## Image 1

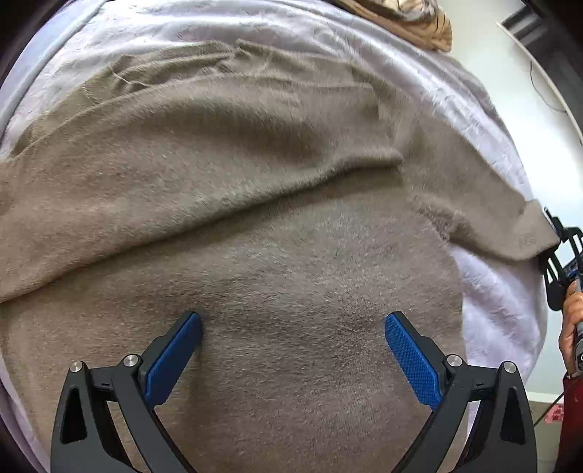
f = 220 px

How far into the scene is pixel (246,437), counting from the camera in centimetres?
Approx. 9.1 centimetres.
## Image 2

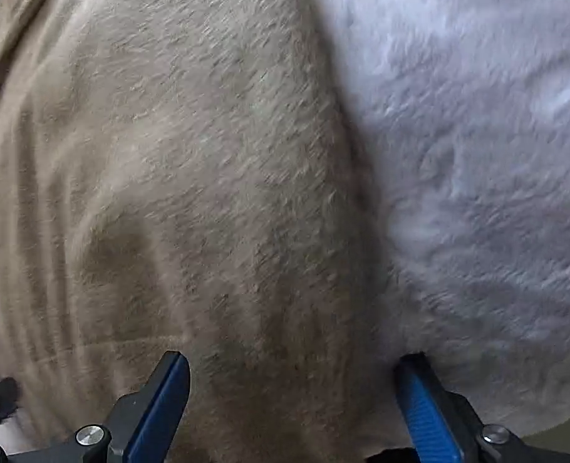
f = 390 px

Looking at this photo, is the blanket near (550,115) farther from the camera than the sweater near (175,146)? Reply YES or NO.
NO.
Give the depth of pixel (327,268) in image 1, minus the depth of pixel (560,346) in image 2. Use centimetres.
5.1 centimetres.
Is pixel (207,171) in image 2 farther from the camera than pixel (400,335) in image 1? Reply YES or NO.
YES.
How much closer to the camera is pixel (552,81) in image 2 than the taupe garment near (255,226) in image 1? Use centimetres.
6.3 centimetres.
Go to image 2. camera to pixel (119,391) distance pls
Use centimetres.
Approx. 15.6 centimetres.
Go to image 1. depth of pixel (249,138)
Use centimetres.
Approx. 13.4 centimetres.
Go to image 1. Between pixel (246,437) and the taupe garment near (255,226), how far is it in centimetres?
Approx. 12.7 centimetres.
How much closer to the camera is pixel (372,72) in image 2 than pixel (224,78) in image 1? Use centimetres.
4.2 centimetres.
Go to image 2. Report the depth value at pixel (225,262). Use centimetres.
Approx. 11.3 centimetres.
